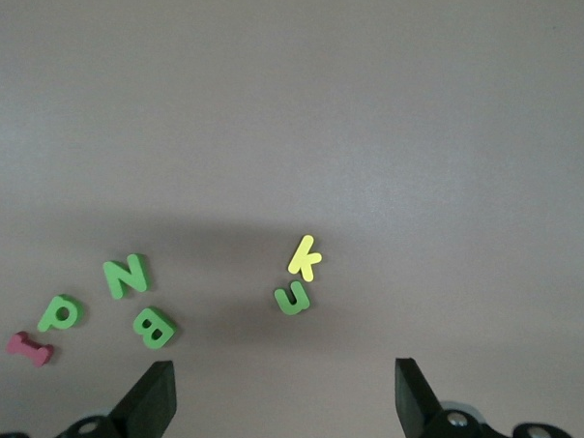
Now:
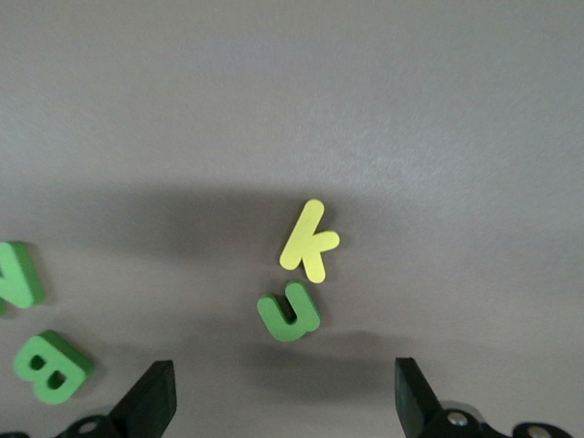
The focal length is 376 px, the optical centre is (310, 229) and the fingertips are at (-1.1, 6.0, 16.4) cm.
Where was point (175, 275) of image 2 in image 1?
[225, 275]
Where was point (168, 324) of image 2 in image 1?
[220, 303]
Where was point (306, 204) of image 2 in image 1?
[303, 237]
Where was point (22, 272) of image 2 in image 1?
[142, 271]
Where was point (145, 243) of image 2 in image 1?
[208, 256]
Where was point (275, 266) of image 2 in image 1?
[285, 271]
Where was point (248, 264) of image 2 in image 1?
[269, 270]
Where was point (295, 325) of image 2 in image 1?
[296, 305]
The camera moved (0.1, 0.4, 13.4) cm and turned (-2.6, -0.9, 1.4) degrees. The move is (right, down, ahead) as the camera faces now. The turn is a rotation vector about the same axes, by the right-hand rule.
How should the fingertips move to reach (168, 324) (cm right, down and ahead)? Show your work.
In image 1: (220, 303)
Lens distortion: small
Corrected for the turn = (220, 303) rotated by (2.6, 0.9, -1.4) degrees = (229, 287)
Disparity in x = 229 - 168 = 61 px
Pixels from centre = 229 - 310 = -81 px
Depth = (focal length × move right - pixels from centre × move ahead) / disparity = (376 × 0.1 - (-81) × 13.4) / 61 = (37.6 - (-1085.4)) / 61 = 1123 / 61 = 18.4 cm
Right of the camera = (x - centre x) × depth / focal length = (168 - 310) × 18.4 / 376 = -6.9 cm
Down from the camera = (y - centre y) × depth / focal length = (324 - 229) × 18.4 / 376 = 4.6 cm
From the fingertips = (right, down, depth) - fingertips = (-6.9, 4.6, 18.4) - (-1.1, 6.0, 16.4) = (-5.8, -1.4, 2.0) cm
Is that point where the fingertips would close? no
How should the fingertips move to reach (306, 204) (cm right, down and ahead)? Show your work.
In image 1: (303, 237)
Lens distortion: small
Corrected for the turn = (303, 237) rotated by (2.6, 0.9, -1.4) degrees = (309, 220)
Disparity in y = 220 - 204 = 16 px
Pixels from centre = 220 - 229 = -9 px
Depth = (focal length × move down - pixels from centre × move ahead) / disparity = (376 × 0.4 - (-9) × 13.4) / 16 = (150.4 - (-120.6)) / 16 = 271 / 16 = 16.9 cm
Right of the camera = (x - centre x) × depth / focal length = (306 - 310) × 16.9 / 376 = -0.2 cm
Down from the camera = (y - centre y) × depth / focal length = (204 - 229) × 16.9 / 376 = -1.1 cm
From the fingertips = (right, down, depth) - fingertips = (-0.2, -1.1, 16.9) - (-1.1, 6.0, 16.4) = (0.9, -7.1, 0.5) cm
Is that point where the fingertips would close? no
